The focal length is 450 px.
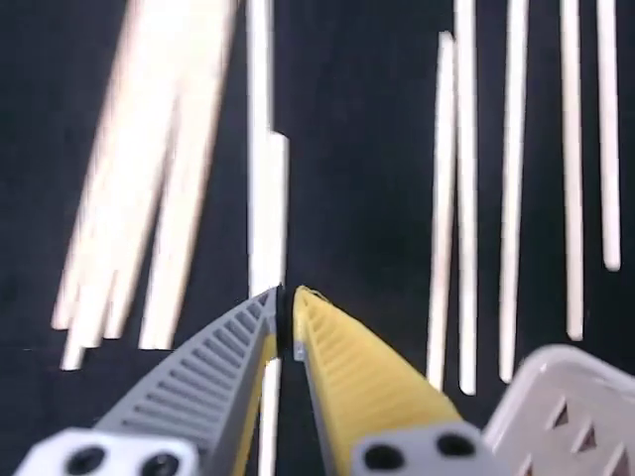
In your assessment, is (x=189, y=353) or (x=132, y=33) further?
(x=132, y=33)

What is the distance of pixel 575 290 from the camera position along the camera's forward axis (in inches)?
7.48

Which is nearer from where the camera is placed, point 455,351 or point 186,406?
point 186,406

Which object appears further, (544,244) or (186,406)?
(544,244)

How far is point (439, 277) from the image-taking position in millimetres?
189

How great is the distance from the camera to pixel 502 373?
0.636 ft

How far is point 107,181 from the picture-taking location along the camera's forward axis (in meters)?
0.18

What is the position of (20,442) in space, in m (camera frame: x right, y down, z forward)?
(-0.123, 0.090, 0.192)

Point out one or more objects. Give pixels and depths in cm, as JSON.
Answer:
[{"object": "pale stick", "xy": [263, 198], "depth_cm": 17.9}]

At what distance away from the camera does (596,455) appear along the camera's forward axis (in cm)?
14.5

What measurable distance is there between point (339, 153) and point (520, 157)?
73 millimetres

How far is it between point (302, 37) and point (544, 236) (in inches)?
4.95

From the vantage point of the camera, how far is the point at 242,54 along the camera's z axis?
17.5 centimetres

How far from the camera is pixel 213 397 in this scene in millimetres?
90

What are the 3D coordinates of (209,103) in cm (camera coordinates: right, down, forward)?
(-3.7, -5.0, 17.4)

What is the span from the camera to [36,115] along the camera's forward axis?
17.7 centimetres

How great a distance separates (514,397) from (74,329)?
0.19 metres

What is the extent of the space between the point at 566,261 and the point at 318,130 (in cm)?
11.6
